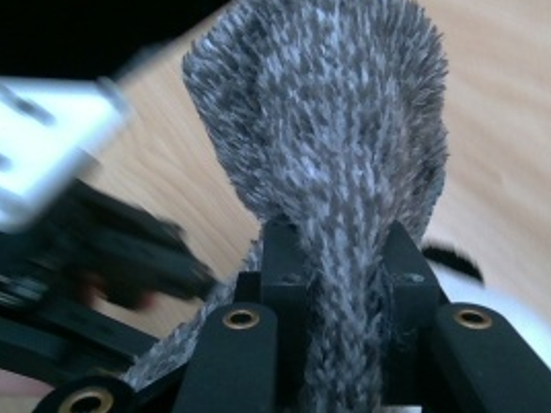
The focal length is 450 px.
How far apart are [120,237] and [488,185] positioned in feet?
0.723

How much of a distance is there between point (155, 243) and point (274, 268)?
0.117 meters

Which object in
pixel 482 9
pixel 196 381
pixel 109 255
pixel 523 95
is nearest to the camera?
pixel 196 381

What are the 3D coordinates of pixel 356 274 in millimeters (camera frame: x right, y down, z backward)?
(15, 13, -82)

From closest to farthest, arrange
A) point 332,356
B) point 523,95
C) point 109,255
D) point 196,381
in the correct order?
1. point 196,381
2. point 332,356
3. point 109,255
4. point 523,95

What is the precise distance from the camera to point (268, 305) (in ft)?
0.254

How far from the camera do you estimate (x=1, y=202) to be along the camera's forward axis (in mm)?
110

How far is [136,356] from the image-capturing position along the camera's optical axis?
0.155 metres

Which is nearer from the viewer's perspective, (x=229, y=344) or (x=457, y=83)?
(x=229, y=344)

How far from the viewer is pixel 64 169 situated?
12.3 centimetres

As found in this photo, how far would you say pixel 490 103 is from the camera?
1.006ft

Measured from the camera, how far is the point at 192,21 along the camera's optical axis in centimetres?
48.6

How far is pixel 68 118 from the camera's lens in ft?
0.435

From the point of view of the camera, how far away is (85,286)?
0.594 feet

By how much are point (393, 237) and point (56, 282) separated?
0.122 meters

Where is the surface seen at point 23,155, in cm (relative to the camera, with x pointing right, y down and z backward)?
(-6.6, -1.3, -12.0)

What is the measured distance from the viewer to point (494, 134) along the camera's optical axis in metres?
0.294

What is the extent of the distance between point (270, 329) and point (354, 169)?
0.035m

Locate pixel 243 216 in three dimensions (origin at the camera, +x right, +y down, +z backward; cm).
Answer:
(-2.2, 0.8, -31.8)

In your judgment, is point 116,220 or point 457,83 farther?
point 457,83

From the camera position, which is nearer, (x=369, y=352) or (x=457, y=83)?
(x=369, y=352)

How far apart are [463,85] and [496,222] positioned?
11.3 centimetres

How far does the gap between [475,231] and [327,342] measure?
8.54 inches
